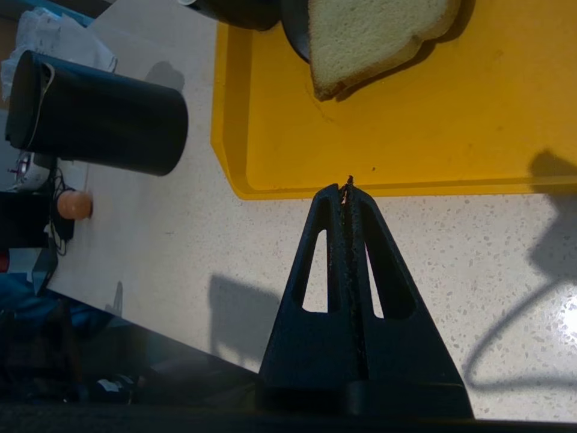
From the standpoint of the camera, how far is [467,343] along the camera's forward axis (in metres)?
0.272

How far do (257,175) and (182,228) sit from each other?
0.564 feet

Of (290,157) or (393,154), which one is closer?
(393,154)

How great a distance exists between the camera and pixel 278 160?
1.362 ft

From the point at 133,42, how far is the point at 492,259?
68.3cm

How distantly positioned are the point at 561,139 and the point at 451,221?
0.088 metres

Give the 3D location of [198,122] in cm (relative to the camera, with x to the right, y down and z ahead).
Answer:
(-12.3, -12.8, 53.2)

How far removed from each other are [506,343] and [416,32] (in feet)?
0.748

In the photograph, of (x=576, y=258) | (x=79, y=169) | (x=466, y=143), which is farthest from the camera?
(x=79, y=169)

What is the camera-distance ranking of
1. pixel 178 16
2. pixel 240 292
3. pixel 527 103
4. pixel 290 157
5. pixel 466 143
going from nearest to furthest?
pixel 527 103 → pixel 466 143 → pixel 290 157 → pixel 240 292 → pixel 178 16

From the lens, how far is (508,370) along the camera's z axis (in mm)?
253

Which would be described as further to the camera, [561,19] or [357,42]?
[357,42]

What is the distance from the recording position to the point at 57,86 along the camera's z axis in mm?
447

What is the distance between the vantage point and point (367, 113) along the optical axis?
0.338 metres

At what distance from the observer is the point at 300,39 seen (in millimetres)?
374

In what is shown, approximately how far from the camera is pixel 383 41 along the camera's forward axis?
0.956 feet

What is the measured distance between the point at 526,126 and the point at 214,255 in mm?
368

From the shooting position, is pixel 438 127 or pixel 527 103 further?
pixel 438 127

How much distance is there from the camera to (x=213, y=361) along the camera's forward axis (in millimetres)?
497

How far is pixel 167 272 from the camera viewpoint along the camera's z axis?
57.4 cm

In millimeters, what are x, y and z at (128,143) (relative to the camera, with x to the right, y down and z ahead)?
(-213, -98, 520)

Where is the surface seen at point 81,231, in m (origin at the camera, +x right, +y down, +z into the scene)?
(-0.443, 0.033, 0.835)

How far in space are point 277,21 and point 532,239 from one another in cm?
33.9
